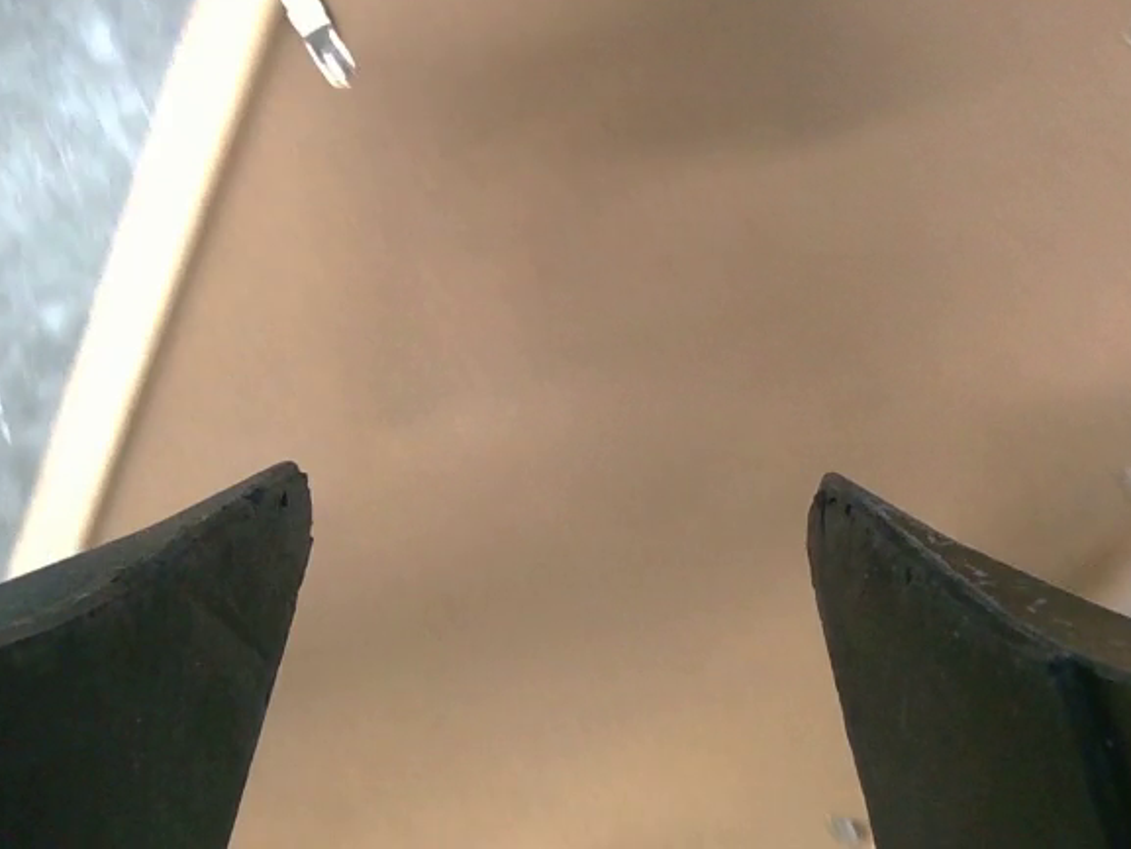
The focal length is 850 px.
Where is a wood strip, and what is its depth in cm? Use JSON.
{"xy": [230, 24], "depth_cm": 19.9}
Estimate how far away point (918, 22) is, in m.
0.217
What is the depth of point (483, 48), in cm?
20.8
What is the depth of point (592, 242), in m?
0.232
